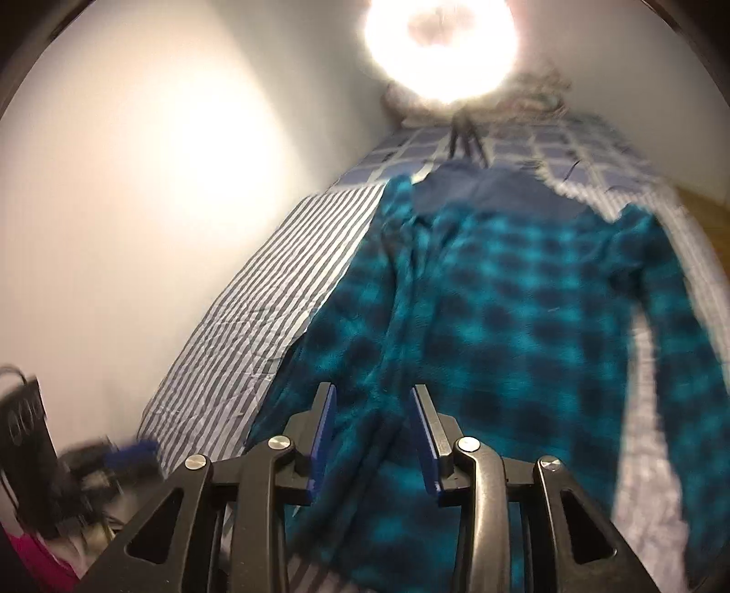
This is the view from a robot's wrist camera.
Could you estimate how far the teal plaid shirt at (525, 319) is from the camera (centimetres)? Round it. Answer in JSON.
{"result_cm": 26}

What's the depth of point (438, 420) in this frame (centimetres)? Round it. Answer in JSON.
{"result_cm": 9}

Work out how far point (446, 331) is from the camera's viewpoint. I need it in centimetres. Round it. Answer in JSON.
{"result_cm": 28}

